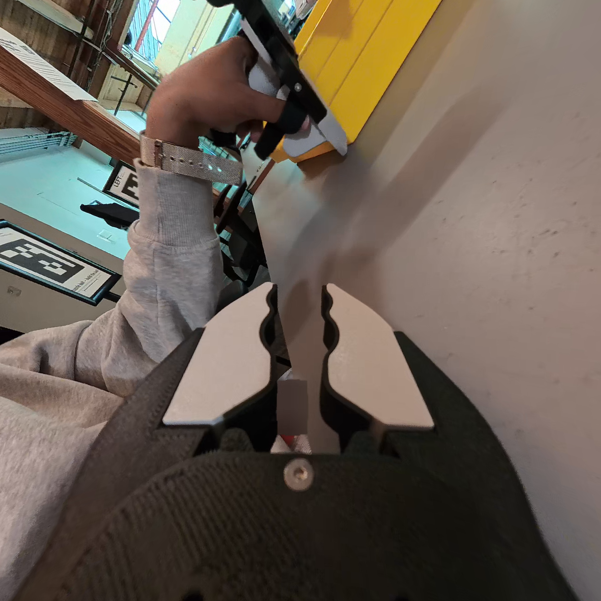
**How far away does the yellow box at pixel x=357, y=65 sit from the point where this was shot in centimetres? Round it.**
28cm

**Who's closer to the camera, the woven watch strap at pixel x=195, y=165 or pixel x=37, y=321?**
The woven watch strap at pixel x=195, y=165

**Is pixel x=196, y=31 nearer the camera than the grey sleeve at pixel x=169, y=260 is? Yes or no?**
No

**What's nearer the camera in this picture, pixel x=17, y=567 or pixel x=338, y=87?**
Pixel x=17, y=567

